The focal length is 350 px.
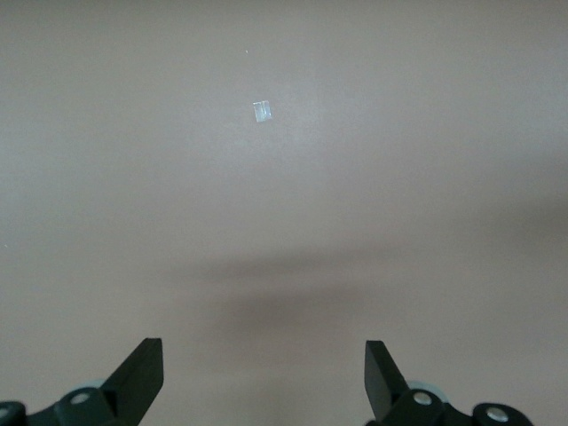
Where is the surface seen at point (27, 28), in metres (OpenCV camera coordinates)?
(-0.398, -0.288, 0.525)

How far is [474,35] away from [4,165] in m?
0.77

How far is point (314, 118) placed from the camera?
21.30 inches

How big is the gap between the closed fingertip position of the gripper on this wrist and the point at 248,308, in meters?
0.42

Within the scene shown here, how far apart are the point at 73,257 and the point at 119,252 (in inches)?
3.09

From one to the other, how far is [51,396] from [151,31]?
0.63 meters

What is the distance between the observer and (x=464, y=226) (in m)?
0.56

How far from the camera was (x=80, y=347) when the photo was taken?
582 millimetres

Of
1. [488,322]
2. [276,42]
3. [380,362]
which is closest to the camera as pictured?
[380,362]

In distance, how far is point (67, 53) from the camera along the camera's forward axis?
0.53 meters

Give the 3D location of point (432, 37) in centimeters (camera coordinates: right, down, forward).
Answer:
(22.6, -27.7, 52.8)

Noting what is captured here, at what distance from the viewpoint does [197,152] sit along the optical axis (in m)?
0.55

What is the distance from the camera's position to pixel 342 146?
0.55 metres

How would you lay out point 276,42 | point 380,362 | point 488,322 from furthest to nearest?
point 488,322, point 276,42, point 380,362

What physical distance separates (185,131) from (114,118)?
11.6cm

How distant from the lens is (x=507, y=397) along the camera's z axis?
59.4 centimetres

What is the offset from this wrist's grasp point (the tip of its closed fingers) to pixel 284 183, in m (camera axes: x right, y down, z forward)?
(0.007, -0.116, 0.388)

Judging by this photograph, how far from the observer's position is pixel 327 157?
54.8 centimetres

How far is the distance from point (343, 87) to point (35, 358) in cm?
68.7

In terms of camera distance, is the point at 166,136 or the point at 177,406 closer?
the point at 166,136

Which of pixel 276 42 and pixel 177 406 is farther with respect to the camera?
pixel 177 406

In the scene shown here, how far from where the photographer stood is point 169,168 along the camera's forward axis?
0.55 metres

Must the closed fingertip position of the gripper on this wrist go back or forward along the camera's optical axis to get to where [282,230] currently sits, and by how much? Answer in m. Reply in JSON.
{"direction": "forward", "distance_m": 0.396}

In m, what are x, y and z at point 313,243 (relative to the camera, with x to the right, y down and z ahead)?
(0.044, 0.044, 0.563)

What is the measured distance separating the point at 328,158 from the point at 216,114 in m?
0.19

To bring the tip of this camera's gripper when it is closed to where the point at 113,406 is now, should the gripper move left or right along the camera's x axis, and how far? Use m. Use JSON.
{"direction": "left", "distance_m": 0.047}

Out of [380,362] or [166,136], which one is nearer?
[380,362]
